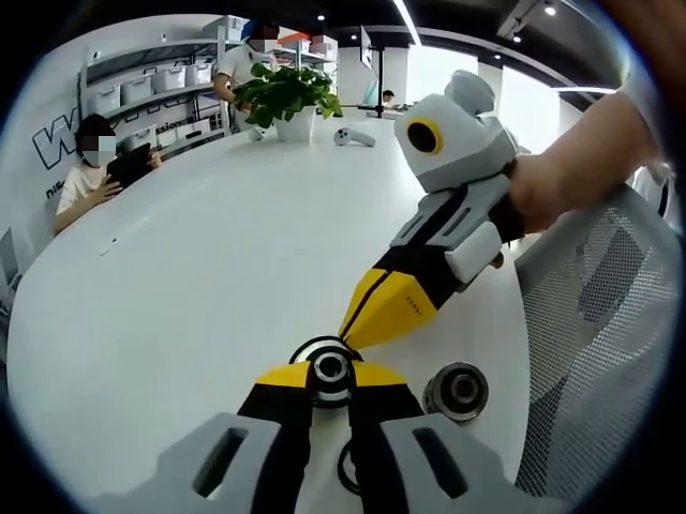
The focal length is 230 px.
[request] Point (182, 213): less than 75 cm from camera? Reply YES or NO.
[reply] YES
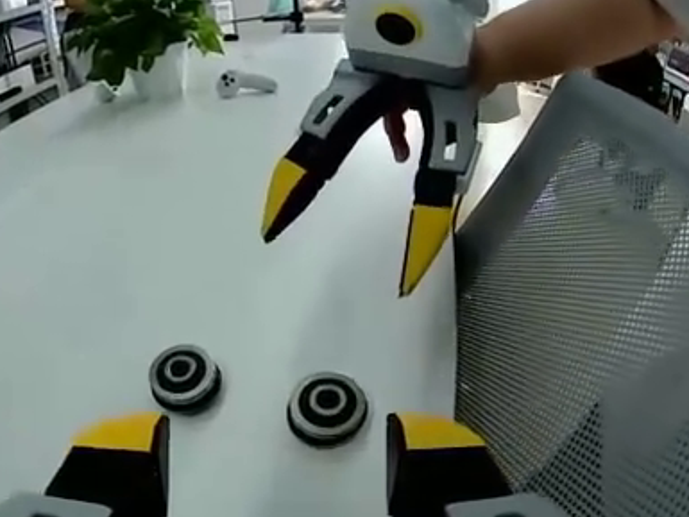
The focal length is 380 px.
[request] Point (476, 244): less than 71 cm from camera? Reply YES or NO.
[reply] YES
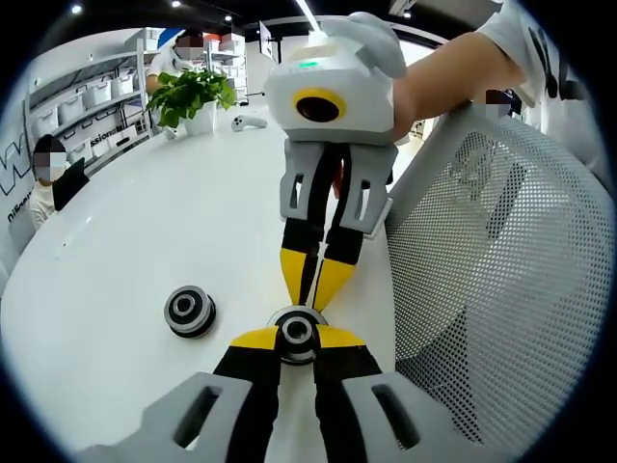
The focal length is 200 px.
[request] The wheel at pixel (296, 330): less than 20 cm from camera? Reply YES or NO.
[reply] YES
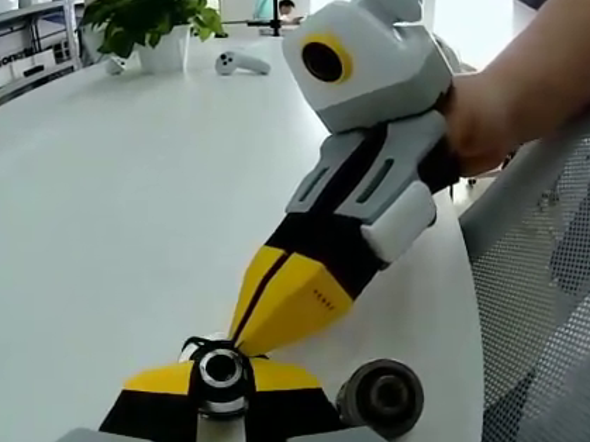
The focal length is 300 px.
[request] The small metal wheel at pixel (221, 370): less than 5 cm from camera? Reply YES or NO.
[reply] NO
